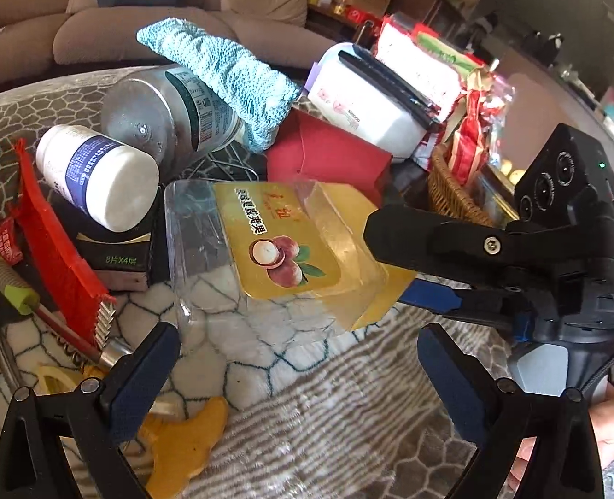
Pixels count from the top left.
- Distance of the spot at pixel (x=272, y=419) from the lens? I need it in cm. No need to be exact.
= 14
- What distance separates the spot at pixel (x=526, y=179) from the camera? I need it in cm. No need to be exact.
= 15
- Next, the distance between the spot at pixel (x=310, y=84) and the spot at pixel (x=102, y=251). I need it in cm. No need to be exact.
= 50
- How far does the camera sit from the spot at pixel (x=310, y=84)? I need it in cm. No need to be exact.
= 49
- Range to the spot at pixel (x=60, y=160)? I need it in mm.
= 113
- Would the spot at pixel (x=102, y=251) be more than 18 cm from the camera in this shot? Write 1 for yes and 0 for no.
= 0
